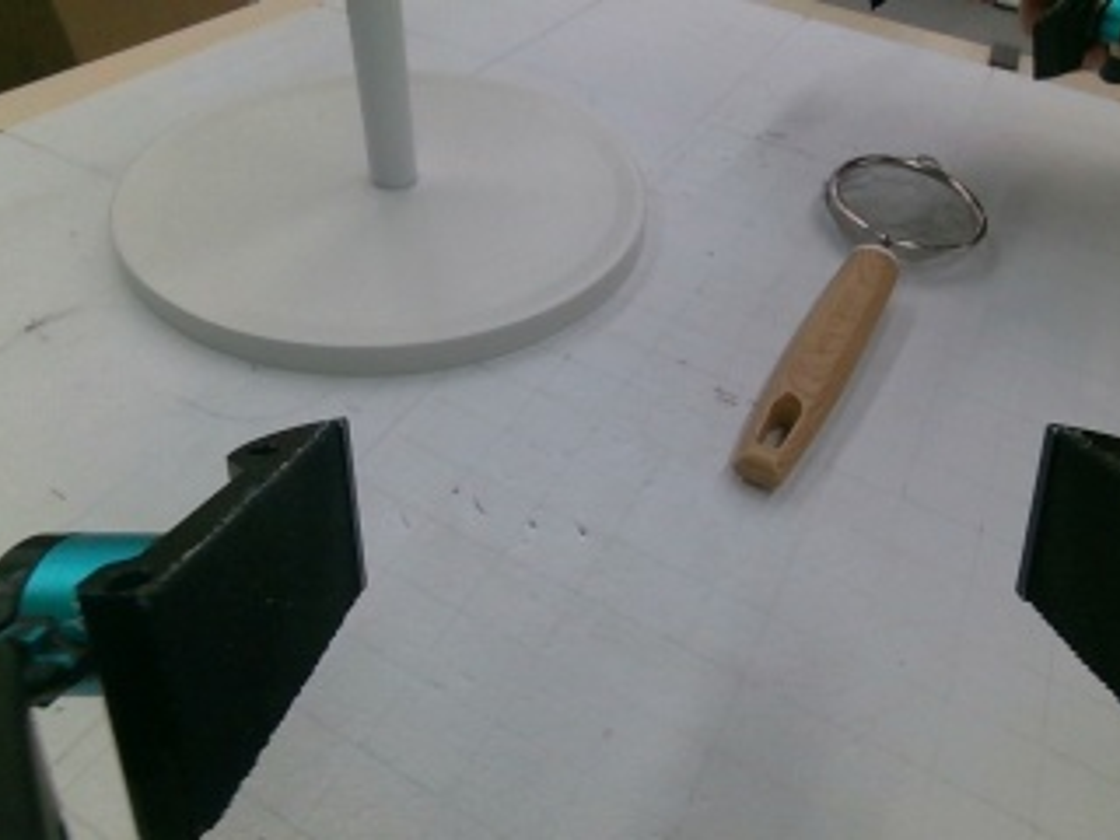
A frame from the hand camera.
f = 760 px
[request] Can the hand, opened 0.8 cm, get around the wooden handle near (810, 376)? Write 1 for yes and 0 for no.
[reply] 0
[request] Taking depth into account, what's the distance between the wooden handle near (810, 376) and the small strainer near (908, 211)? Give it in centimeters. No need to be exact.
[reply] 16
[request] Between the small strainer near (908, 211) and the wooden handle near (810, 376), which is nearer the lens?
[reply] wooden handle
